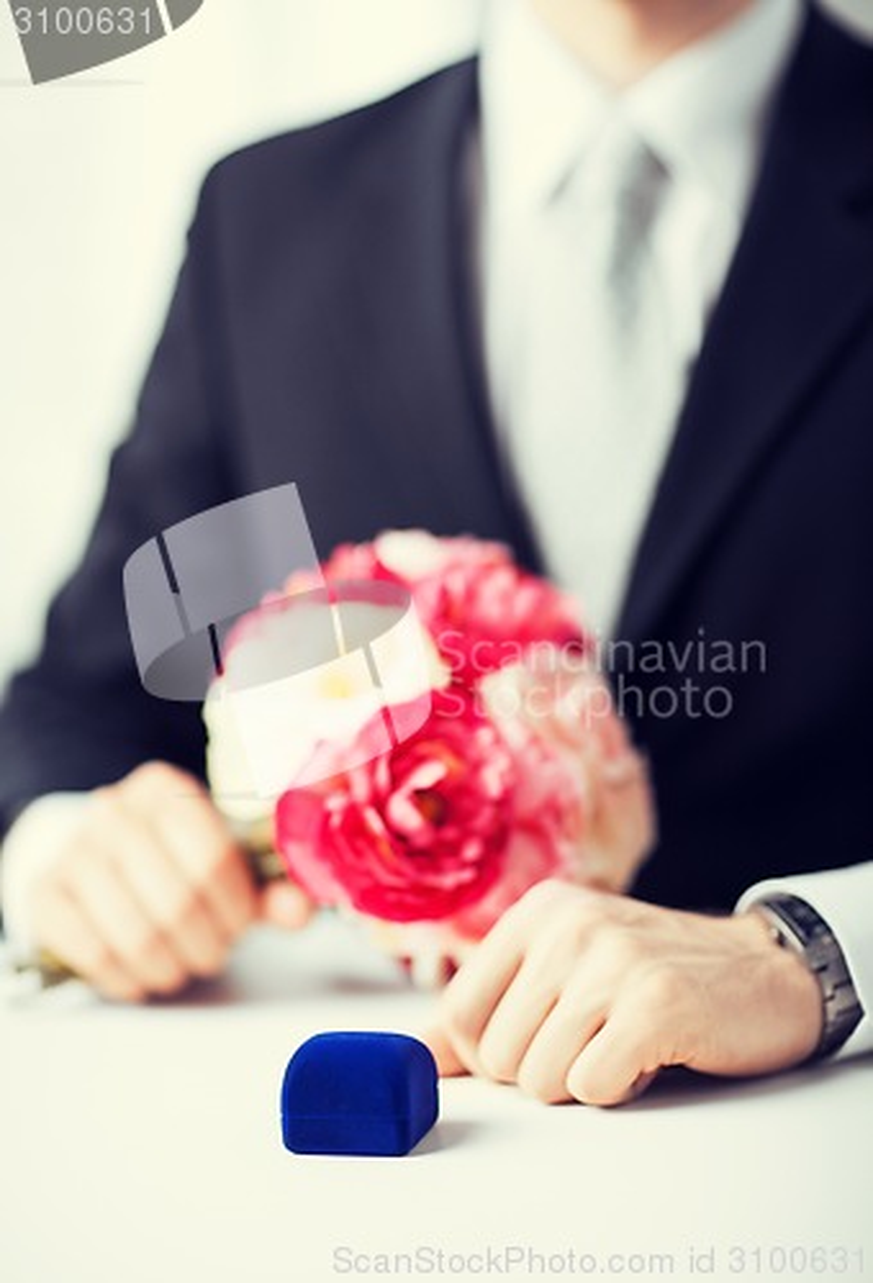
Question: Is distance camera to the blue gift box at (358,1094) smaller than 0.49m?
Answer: Nope

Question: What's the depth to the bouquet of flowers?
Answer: ~1.19m

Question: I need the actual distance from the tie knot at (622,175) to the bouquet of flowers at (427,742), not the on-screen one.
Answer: ~0.27m

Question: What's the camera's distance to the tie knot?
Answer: ~1.27m

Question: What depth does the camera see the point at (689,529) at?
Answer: ~1.24m

